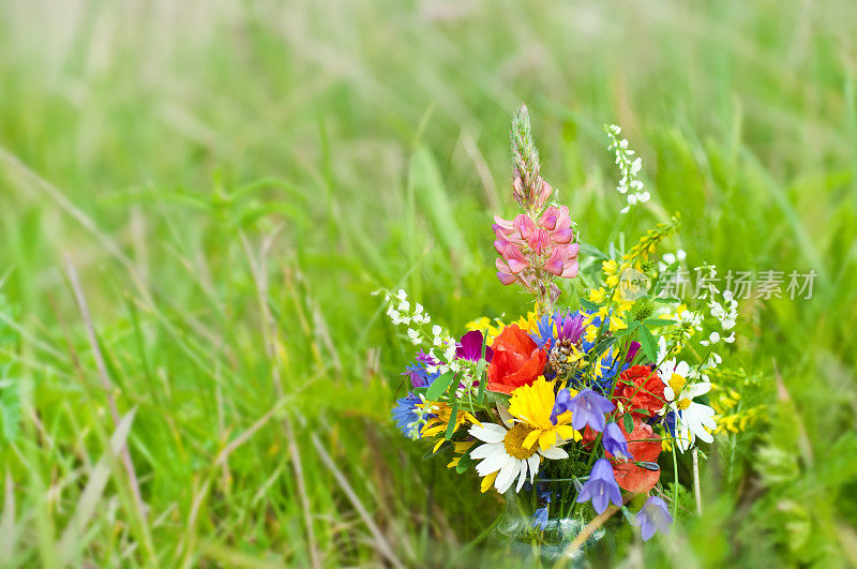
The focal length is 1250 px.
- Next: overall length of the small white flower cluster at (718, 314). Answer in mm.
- ~54 millimeters.
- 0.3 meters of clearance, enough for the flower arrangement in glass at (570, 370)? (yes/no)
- Yes.
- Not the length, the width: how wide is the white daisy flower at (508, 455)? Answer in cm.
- ~4.4 centimeters.
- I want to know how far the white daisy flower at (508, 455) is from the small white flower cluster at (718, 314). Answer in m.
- ~0.123 meters.
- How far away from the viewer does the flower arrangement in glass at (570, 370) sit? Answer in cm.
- ~57.5 centimeters.
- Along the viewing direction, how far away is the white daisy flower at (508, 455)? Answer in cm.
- ~57.7 centimeters.
